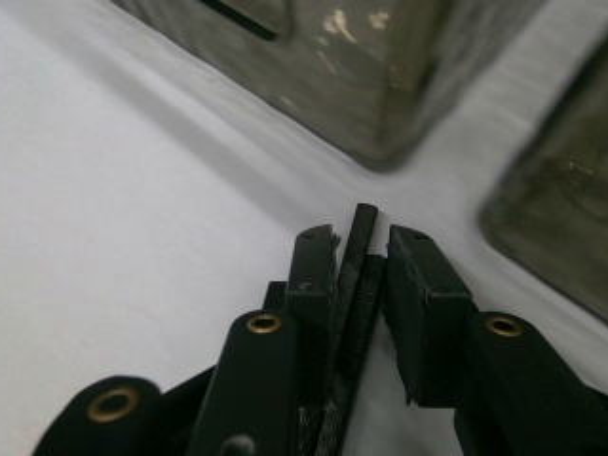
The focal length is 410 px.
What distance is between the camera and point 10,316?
0.378 ft

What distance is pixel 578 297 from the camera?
102 mm

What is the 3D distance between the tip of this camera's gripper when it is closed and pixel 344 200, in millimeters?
18

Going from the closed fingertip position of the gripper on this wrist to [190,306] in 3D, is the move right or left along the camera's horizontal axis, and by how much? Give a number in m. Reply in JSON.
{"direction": "left", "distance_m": 0.043}

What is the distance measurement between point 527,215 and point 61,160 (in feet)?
0.451

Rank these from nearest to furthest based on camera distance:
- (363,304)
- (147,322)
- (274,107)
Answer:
(363,304) < (147,322) < (274,107)

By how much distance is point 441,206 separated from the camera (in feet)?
0.391

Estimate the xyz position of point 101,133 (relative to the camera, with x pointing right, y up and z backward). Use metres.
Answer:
(-0.067, 0.031, -0.138)

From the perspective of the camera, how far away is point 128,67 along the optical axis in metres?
0.150

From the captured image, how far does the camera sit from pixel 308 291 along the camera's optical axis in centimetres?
7.0

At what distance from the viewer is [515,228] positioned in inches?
3.96

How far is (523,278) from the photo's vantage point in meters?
0.109

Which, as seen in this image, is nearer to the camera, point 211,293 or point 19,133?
point 211,293

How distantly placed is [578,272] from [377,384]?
5.5 cm

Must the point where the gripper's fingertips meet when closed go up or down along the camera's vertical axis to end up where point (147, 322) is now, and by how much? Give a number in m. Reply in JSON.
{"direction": "down", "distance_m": 0.019}

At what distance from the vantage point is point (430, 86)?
0.326ft

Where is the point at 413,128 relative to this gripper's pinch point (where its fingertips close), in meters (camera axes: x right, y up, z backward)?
(0.017, 0.034, -0.001)

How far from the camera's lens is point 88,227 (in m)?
0.125

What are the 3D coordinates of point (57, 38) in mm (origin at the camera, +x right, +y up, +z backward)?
(-93, 71, -158)

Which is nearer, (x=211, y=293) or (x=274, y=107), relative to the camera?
(x=211, y=293)

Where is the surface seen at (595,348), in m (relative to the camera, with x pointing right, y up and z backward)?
(0.074, -0.031, -0.101)

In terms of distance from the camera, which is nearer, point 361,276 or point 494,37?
point 361,276

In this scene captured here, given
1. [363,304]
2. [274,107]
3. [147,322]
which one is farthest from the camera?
[274,107]

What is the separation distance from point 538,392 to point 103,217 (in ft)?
0.390

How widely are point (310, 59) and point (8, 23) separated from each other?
0.136 meters

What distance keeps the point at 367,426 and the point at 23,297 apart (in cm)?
9.9

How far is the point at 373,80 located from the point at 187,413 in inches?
3.09
